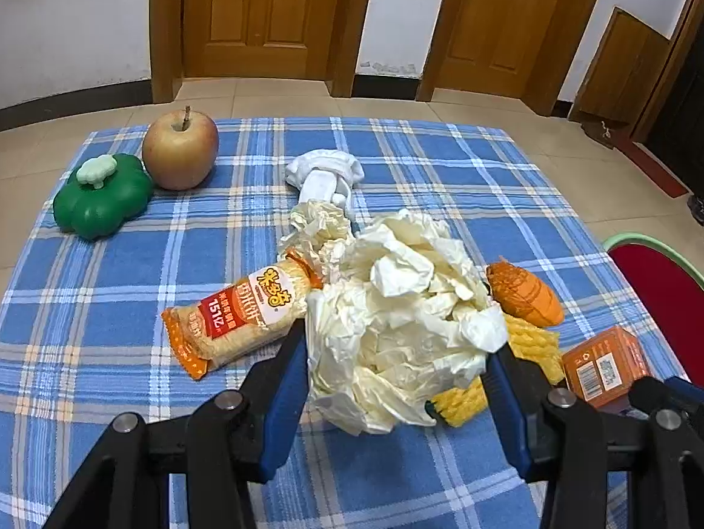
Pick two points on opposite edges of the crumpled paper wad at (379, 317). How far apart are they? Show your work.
Real size ≈ 5.0 cm
Opposite edges: (329, 271), (458, 388)
Apparent size = √((458 − 329)² + (388 − 271)²) = 174 px
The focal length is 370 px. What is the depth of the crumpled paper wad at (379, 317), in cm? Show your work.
Depth = focal length × real size ÷ apparent size = 370 × 5.0 ÷ 174 = 10.6 cm
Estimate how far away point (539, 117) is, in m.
2.190
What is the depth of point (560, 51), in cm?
198.6
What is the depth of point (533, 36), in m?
2.035
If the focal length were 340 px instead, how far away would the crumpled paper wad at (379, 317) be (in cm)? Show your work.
Depth = focal length × real size ÷ apparent size = 340 × 5.0 ÷ 174 = 9.8 cm
